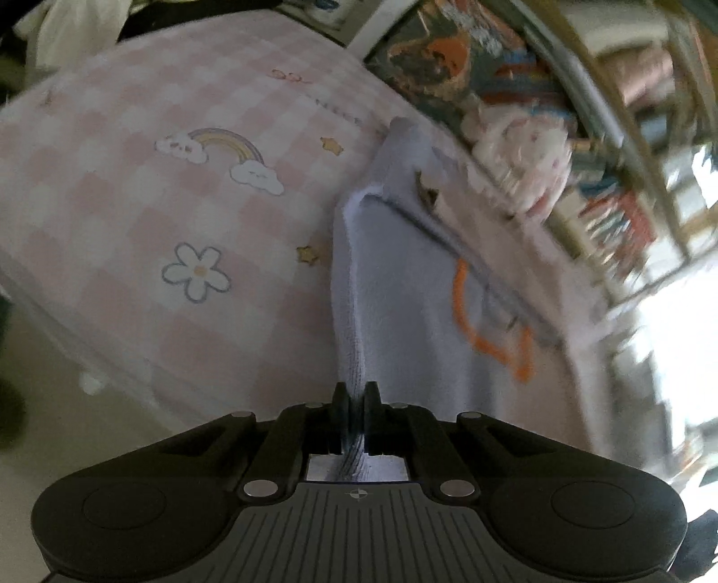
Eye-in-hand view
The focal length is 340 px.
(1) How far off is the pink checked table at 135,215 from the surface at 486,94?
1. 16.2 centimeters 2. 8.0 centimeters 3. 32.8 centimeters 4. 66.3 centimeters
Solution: 4
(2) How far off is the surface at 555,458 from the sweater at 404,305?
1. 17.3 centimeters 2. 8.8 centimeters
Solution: 1
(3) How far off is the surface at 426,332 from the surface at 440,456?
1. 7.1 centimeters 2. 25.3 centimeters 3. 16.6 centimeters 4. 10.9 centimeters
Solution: 3
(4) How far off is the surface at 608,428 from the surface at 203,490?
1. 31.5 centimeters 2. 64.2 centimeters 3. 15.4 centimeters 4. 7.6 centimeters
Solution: 2
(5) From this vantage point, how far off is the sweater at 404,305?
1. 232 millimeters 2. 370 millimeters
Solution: 1
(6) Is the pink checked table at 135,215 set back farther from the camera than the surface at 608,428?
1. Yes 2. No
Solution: 2
